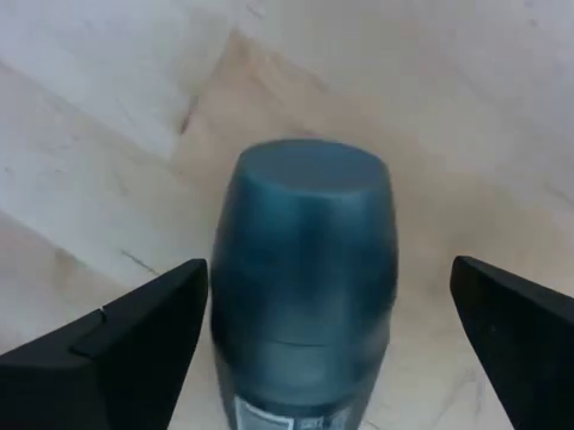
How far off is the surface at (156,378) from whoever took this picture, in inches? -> 3.0 in
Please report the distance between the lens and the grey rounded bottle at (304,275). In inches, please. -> 3.1 in
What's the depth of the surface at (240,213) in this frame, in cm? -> 8.2 cm
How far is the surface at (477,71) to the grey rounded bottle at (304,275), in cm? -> 6.9 cm
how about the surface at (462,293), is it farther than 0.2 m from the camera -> no
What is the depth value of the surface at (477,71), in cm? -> 9.7 cm
